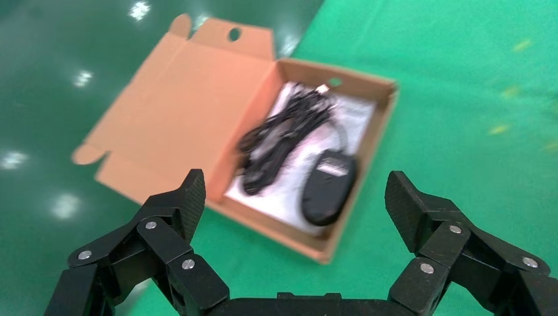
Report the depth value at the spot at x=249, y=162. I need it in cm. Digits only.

41.4

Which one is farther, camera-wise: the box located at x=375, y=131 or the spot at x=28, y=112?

spot at x=28, y=112

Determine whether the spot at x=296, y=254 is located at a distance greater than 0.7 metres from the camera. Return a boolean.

False

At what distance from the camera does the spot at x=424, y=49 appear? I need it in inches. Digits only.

16.1

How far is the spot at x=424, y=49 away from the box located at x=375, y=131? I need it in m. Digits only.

0.150

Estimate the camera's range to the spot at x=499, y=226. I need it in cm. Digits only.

30.4

